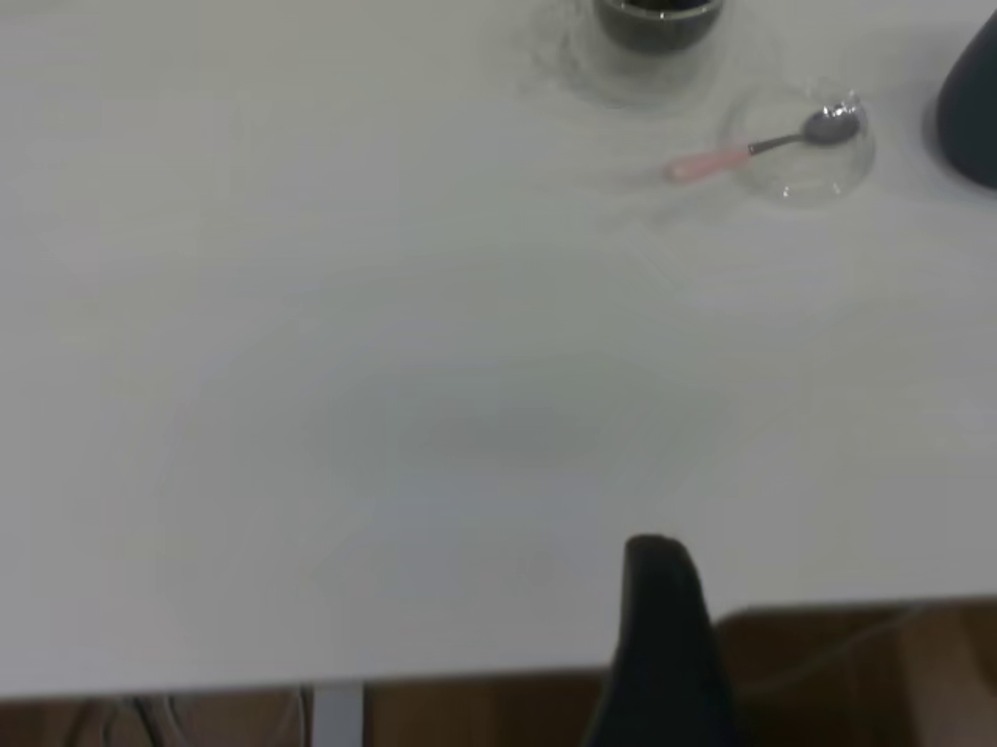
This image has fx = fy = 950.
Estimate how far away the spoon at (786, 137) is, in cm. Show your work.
Real size ≈ 11.8 cm
Opposite edges: (667, 167), (859, 119)
Apparent size = sqrt((859 - 667)^2 + (167 - 119)^2) = 198 px
Depth = focal length * real size / apparent size = 950 * 11.8 / 198 = 56.6 cm
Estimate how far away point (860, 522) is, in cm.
47.9
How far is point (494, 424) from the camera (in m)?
0.503
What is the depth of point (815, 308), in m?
0.529
